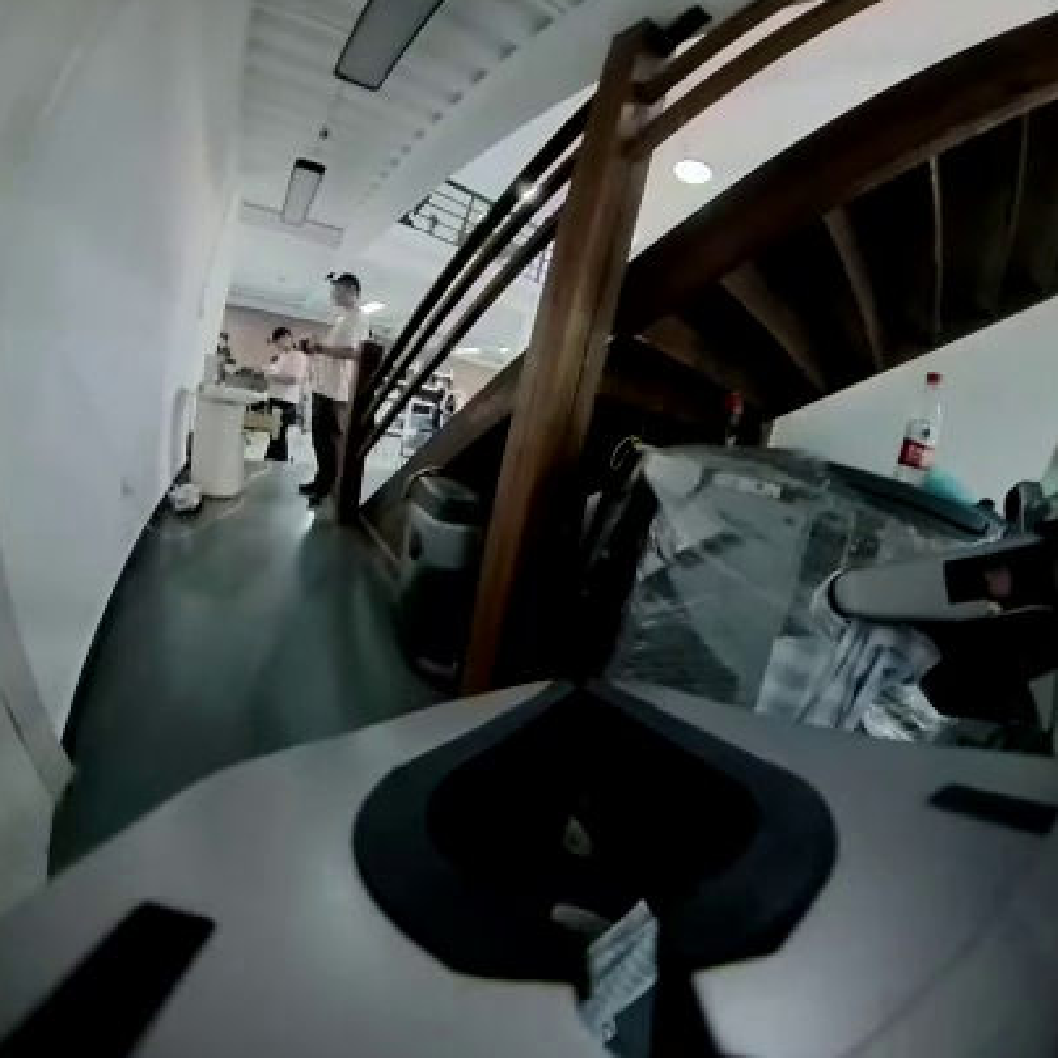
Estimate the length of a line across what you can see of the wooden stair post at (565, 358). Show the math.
Real span: about 19.7 cm
Edges: (528, 352), (603, 365)
Apparent span = sqrt((603 - 528)^2 + (365 - 352)^2) = 76 px
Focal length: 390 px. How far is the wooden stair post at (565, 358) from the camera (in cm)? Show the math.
Depth = focal length * real span / apparent span = 390 * 19.7 / 76 = 101.1 cm
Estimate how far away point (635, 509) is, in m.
0.819
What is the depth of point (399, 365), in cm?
192.1
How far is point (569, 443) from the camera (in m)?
1.018
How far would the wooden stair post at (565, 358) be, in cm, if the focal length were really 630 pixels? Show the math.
Depth = focal length * real span / apparent span = 630 * 19.7 / 76 = 163.3 cm
